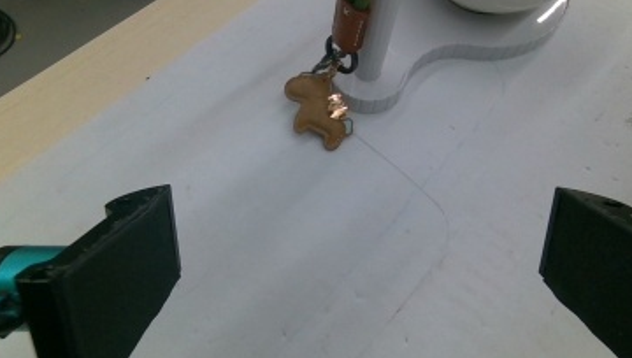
**Let me know the depth of the spot at (409, 160).**
Around 26.7 centimeters.

**What distance is the spot at (564, 71) from the camera at?**
Around 30.1 centimeters.

**Looking at this photo, what's the depth of the spot at (536, 62)?**
Around 30.4 centimeters.

**which of the spot at (122, 178) and the spot at (599, 71) does the camera see from farther away**
The spot at (599, 71).

**Where along the depth axis is the spot at (446, 41), counting from the camera?**
Around 29.1 centimeters.

**Estimate the distance between the camera and the spot at (562, 183).**
Around 26.3 centimeters.

**How far is the spot at (122, 178) from the spot at (536, 62)?**
Around 32.6 centimeters.

